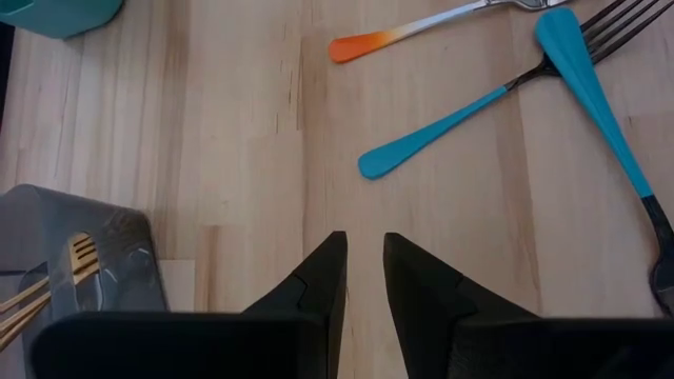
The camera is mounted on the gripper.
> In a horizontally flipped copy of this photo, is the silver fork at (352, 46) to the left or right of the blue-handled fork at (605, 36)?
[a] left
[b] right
[b]
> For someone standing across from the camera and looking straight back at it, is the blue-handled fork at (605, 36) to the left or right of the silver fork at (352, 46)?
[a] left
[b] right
[a]
